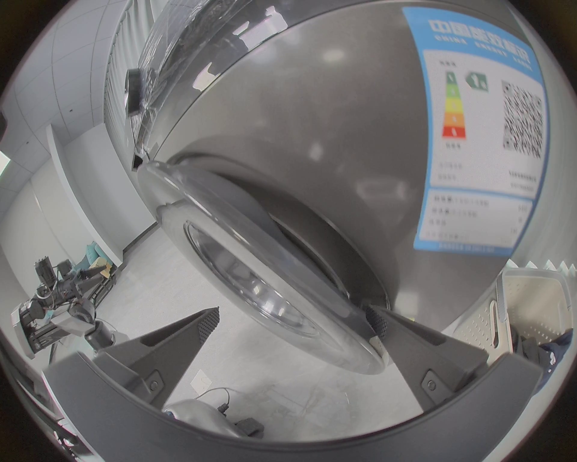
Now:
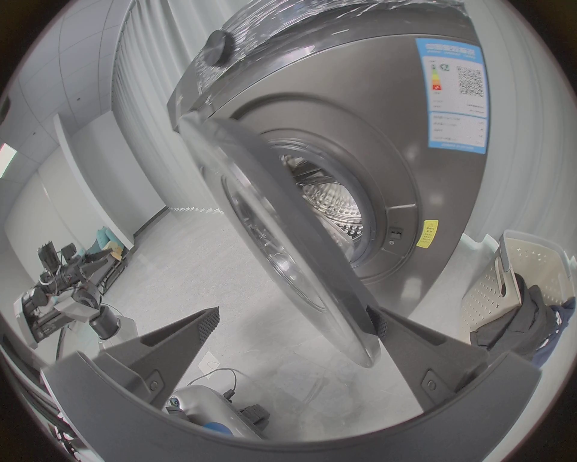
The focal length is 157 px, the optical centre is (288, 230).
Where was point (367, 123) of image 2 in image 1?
[300, 196]
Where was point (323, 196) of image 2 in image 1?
hidden
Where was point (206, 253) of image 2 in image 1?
[190, 276]
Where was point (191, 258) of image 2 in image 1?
[176, 281]
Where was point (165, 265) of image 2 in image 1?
[151, 286]
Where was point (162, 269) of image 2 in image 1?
[148, 290]
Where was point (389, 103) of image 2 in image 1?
[332, 164]
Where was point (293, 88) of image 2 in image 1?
[201, 143]
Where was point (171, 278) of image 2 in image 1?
[156, 301]
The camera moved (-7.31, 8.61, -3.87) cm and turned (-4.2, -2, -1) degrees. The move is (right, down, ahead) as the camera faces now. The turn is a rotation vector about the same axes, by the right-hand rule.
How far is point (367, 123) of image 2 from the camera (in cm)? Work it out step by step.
In image 1: (300, 196)
Lens distortion: too large to triangulate
Depth ≈ 13.7 cm
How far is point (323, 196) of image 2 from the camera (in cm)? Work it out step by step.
In image 1: hidden, so can't triangulate
Depth ≈ 59.0 cm
